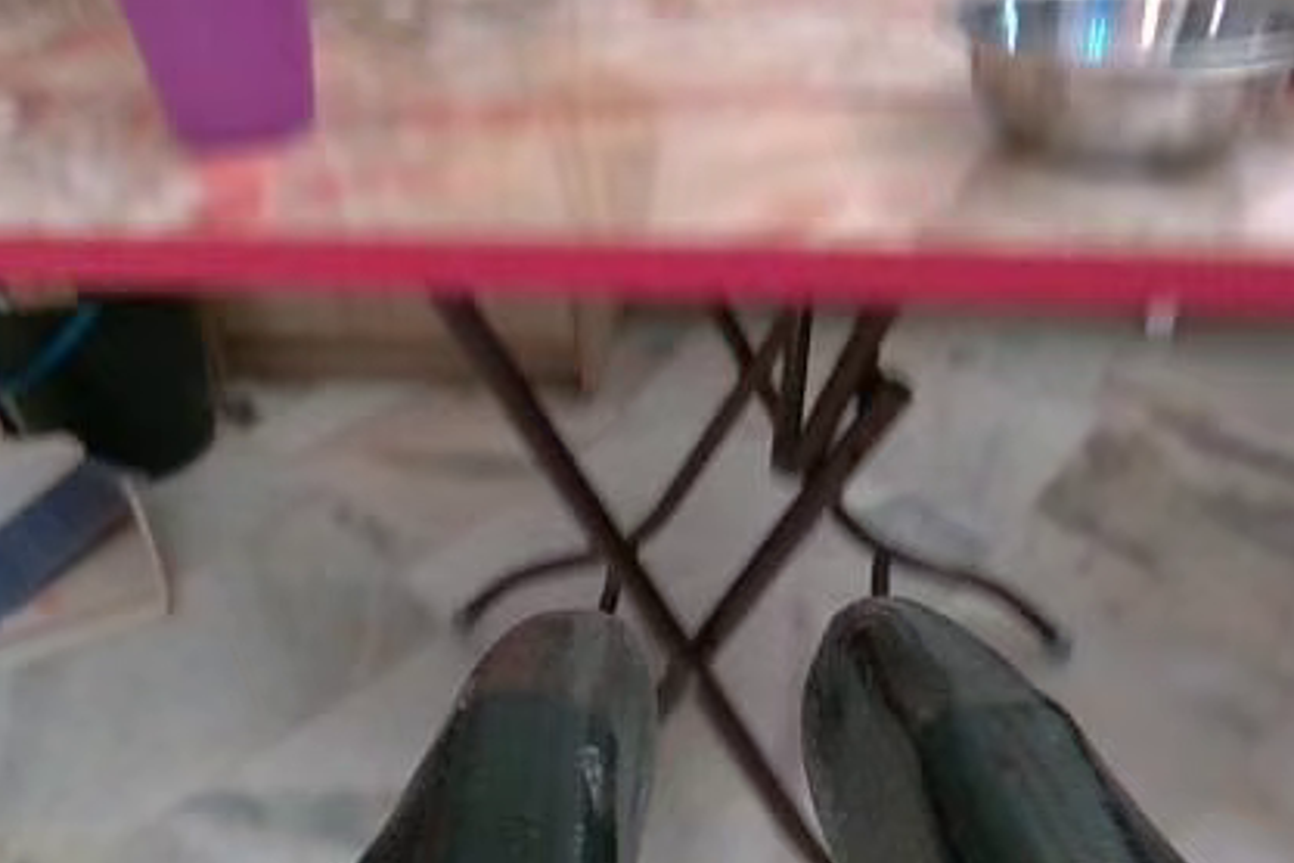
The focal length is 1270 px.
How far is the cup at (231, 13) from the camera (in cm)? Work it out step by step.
Real size ~ 6.4 cm
Opposite edges: (129, 21), (308, 8)
Size in the image = sqrt((308 - 129)**2 + (21 - 8)**2) = 179 px
Depth = focal length * real size / size in the image = 1270 * 6.4 / 179 = 45.4 cm
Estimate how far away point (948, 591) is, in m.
1.40
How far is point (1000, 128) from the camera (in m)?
0.44
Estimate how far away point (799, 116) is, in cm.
47.5
